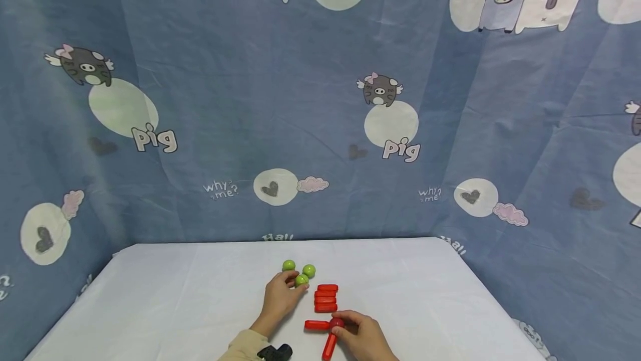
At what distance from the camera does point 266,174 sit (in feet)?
2.145

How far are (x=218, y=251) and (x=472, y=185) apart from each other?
773 mm

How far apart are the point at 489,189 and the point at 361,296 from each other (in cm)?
47.7

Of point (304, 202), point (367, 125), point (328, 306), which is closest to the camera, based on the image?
point (328, 306)

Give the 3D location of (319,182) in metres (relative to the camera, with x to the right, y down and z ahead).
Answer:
(-0.027, 0.006, 0.706)

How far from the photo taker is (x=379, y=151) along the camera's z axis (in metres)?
0.669

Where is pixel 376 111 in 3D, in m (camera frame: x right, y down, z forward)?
(0.118, -0.187, 0.599)

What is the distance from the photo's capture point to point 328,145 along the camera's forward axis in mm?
652

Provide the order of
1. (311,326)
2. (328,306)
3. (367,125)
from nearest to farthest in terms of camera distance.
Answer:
(311,326), (328,306), (367,125)

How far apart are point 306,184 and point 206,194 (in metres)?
0.272

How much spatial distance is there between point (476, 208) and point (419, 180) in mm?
194

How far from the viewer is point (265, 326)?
1.516 ft

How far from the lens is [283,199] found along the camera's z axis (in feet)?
2.293

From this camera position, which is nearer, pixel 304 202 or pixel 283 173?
pixel 283 173

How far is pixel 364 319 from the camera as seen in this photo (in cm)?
48.3

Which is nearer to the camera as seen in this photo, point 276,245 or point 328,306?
point 328,306

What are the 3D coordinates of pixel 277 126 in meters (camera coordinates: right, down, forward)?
(-0.127, -0.147, 0.603)

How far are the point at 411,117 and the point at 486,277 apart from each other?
21.50 inches

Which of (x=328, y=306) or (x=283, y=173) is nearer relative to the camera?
(x=328, y=306)

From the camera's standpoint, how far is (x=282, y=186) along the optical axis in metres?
0.676

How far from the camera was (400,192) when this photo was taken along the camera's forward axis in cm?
75.4

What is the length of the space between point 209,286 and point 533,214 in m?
0.793

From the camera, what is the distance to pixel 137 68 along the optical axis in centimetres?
48.4
